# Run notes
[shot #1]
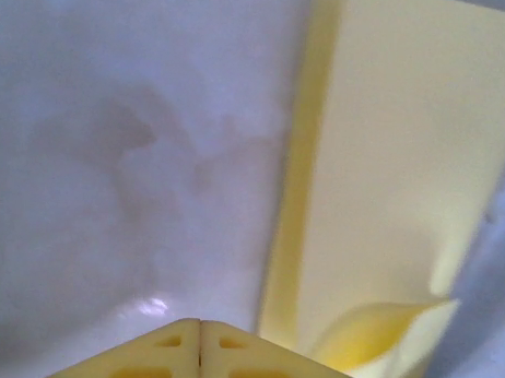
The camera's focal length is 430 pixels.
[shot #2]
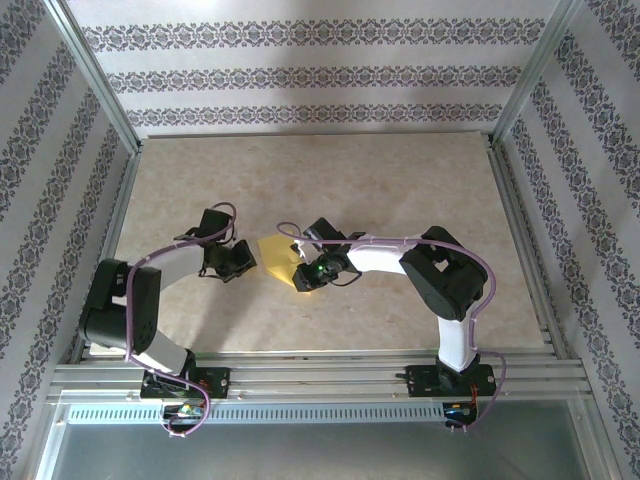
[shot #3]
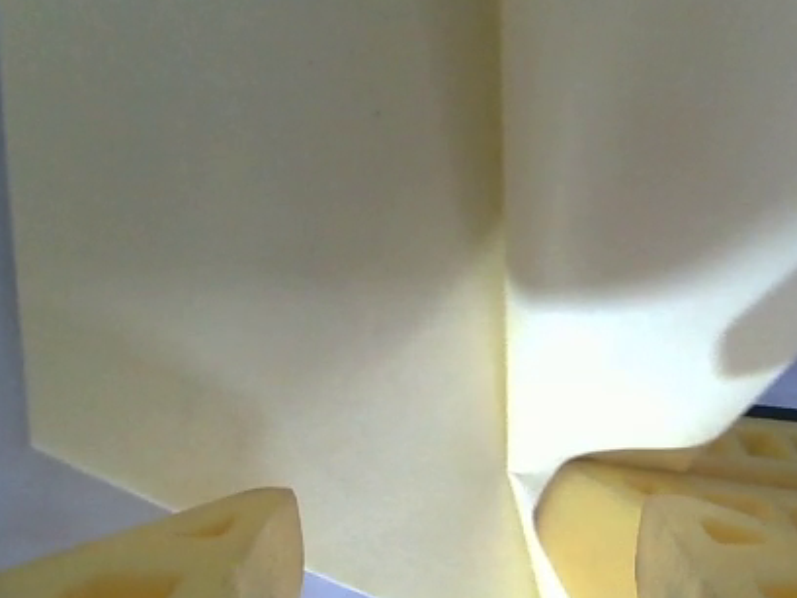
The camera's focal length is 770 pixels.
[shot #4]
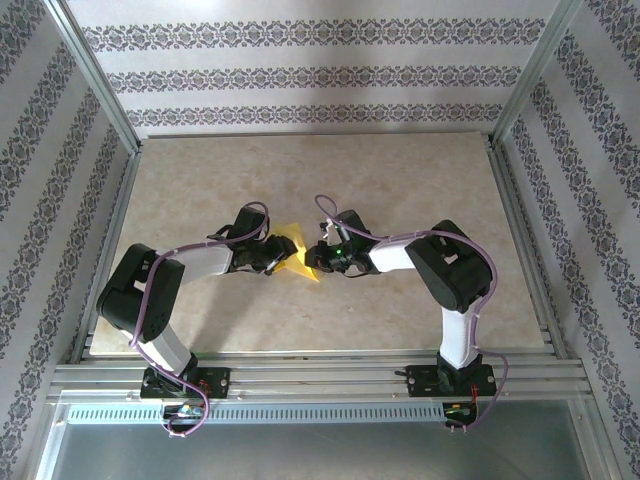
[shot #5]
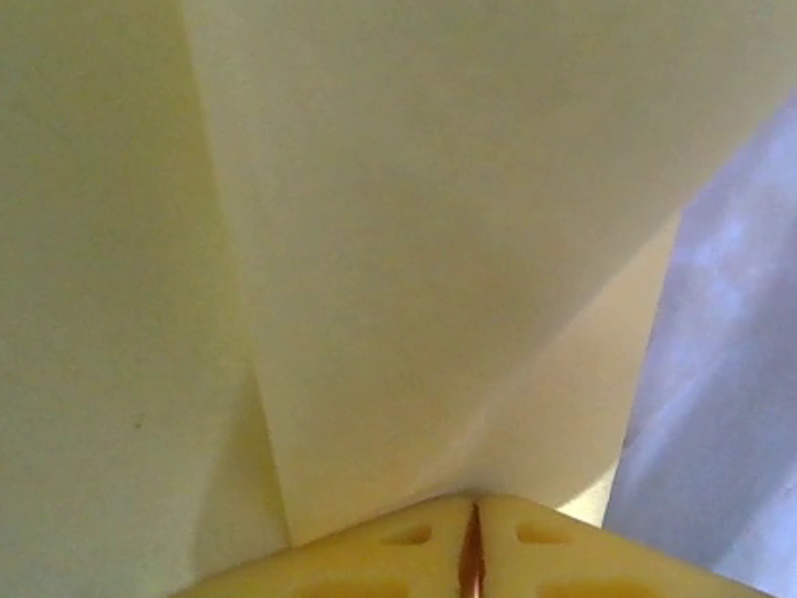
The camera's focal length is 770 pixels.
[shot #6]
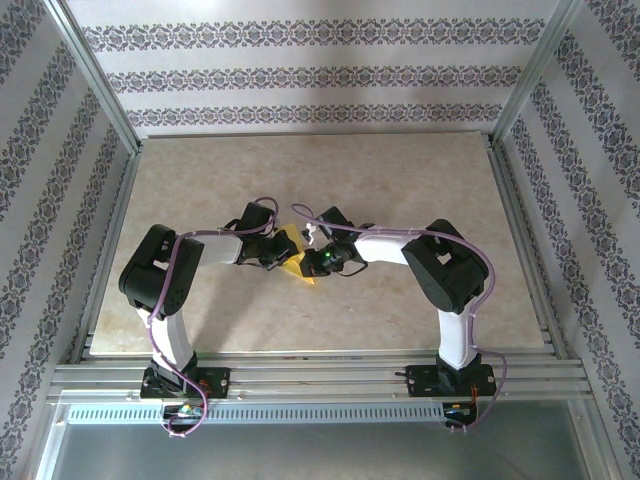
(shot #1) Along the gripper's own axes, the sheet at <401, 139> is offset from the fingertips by 61 millimeters to the right, 28 millimeters up and 54 millimeters forward.
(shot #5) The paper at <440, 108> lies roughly 54 millimeters from the fingertips.
